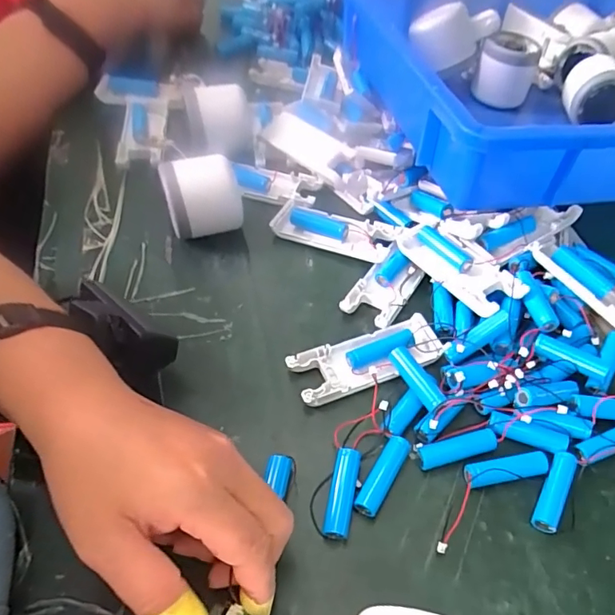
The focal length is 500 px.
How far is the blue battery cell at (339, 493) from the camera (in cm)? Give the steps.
Edges: (349, 447), (333, 539)
Real size: about 5.4 cm
Size in the image = sqrt((349 - 333)^2 + (539 - 447)^2) = 93 px
Distance = focal length * real size / size in the image = 500 * 5.4 / 93 = 29.0 cm
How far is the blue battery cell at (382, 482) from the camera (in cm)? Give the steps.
Edges: (403, 437), (362, 514)
Real size: about 5.3 cm
Size in the image = sqrt((403 - 362)^2 + (514 - 437)^2) = 87 px
Distance = focal length * real size / size in the image = 500 * 5.3 / 87 = 30.5 cm
